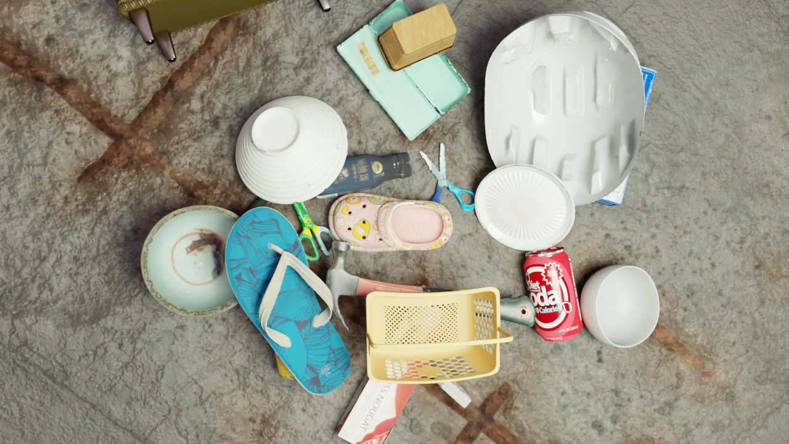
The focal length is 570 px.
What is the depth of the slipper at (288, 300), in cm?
80.5
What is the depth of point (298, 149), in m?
0.793
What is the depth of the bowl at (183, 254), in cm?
83.1
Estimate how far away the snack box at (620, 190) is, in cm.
92.8
